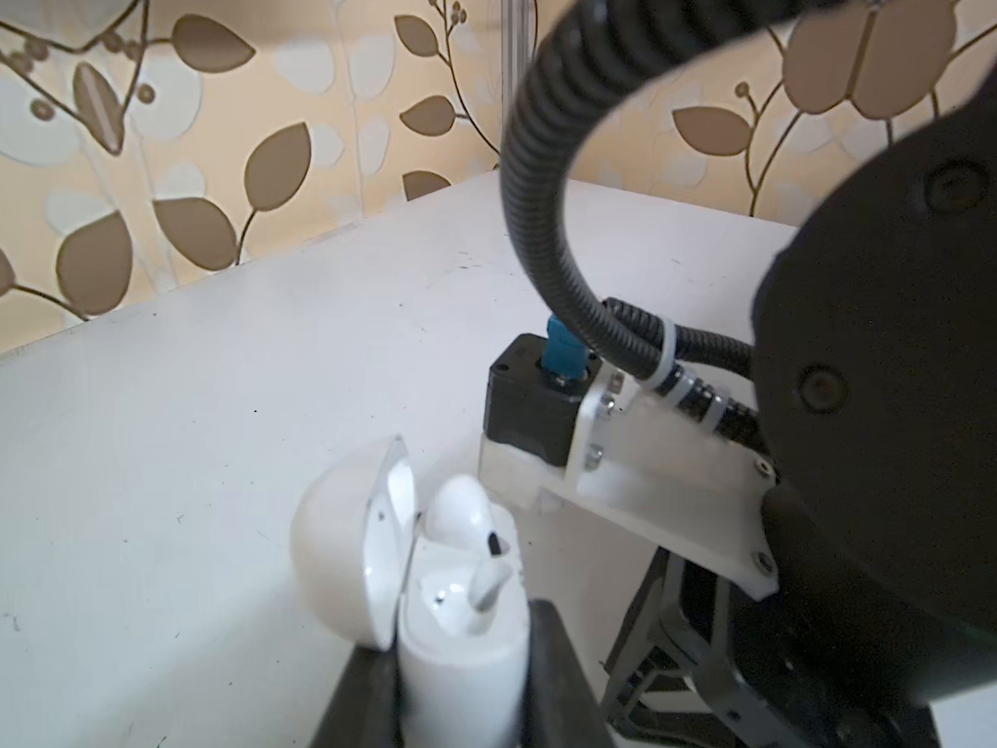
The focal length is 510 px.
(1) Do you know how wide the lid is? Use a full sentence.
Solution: In reality, the lid is 0.020 m wide.
